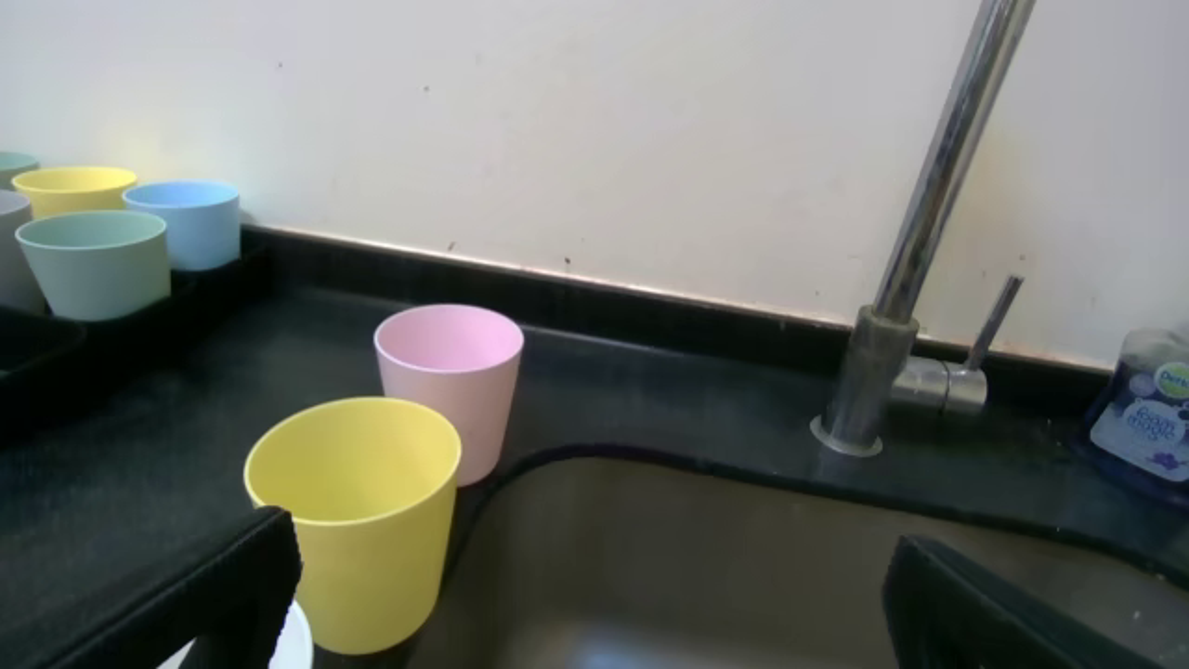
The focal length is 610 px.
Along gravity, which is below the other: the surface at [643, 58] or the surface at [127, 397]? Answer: The surface at [127, 397].
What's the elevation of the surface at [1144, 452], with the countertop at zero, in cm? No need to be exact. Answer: ~2 cm.
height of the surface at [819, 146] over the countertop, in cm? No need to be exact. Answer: ~17 cm.
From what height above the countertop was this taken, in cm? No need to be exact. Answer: ~24 cm.
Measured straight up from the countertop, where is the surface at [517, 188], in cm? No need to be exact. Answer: ~11 cm.
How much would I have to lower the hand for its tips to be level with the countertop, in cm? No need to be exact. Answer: ~16 cm.
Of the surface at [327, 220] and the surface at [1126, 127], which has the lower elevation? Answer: The surface at [327, 220].
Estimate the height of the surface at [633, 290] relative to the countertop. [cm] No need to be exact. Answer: ~5 cm.
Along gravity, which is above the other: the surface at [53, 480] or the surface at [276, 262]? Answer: The surface at [276, 262].
